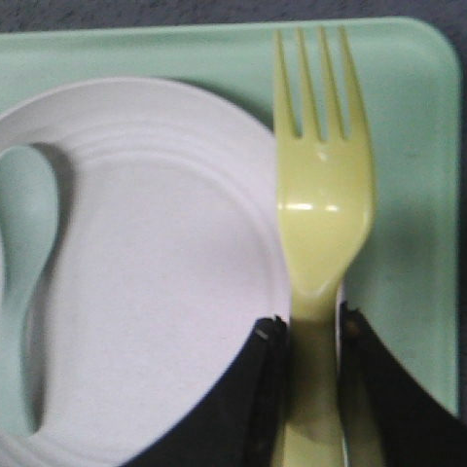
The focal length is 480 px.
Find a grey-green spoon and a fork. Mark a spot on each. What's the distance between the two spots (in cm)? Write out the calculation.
Grey-green spoon: at (25, 180), depth ≈ 26.5 cm
Fork: at (326, 179), depth ≈ 10.8 cm
Difference across the image ≈ 15.7 cm
Depth difference = 26.5 − 10.8 = 15.7 cm
Straight-line distance = √(difference across the image² + depth difference²) = √(15.7² + 15.7²) = 22.2 cm
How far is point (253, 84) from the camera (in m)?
0.261
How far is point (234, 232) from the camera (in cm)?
25.7
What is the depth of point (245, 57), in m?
0.261
